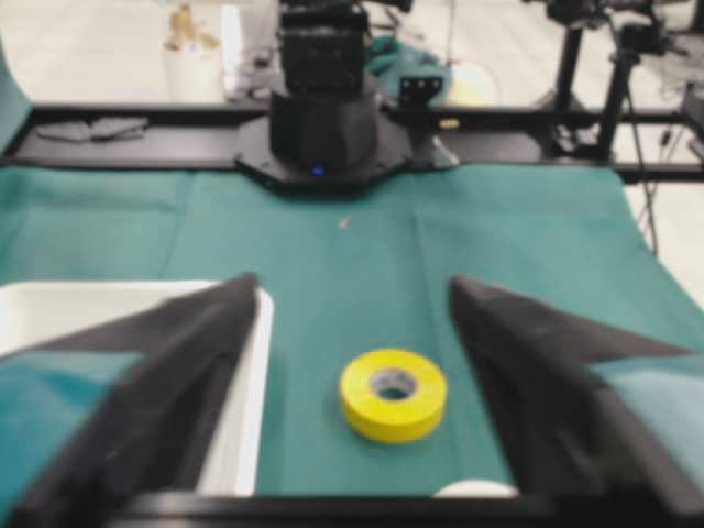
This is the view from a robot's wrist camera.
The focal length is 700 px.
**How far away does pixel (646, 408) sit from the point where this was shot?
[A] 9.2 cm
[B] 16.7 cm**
A

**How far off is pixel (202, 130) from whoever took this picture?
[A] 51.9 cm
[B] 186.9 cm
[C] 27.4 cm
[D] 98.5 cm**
D

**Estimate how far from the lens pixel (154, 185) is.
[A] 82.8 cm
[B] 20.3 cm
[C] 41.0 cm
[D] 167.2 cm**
A

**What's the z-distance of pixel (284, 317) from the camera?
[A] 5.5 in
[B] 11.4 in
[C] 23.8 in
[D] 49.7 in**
C

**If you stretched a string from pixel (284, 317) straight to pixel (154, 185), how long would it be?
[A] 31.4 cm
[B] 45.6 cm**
A

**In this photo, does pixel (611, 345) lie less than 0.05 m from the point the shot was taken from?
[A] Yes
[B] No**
B

